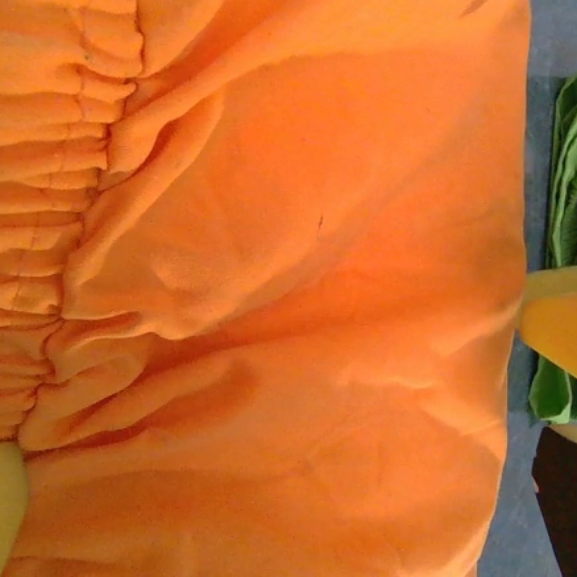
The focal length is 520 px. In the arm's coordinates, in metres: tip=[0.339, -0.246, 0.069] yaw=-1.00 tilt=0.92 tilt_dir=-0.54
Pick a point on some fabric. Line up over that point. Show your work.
Fabric: pixel (189, 208)
Going straight down, the gripper lands at: (171, 413)
Gap right in the image ≈ 0.004 m
Gap up in the image ≈ 0.045 m
Image right, in the arm's axes = (cos(yaw), sin(yaw)) = (cos(-1.00), sin(-1.00)) = (0.540, -0.841)
Image up, in the arm's axes = (-sin(yaw), cos(yaw)) = (0.841, 0.540)
Move = gap right × image right + gap up × image up = 0.004 × (0.540, -0.841) + 0.045 × (0.841, 0.540) = (0.040, 0.021) m
Goal = tip + move = (0.339, -0.246) + (0.040, 0.021) = (0.379, -0.225) m
Length of the move = √(0.040² + 0.021²) = 0.045 m
Already lined up (within 0.02 m)? 0.045 ≥ 0.02, so no
